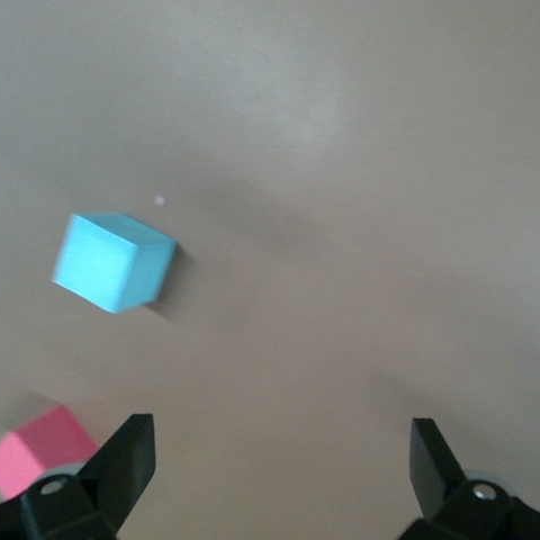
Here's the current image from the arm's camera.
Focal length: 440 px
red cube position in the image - x=32, y=452
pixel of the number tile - Number tile not visible
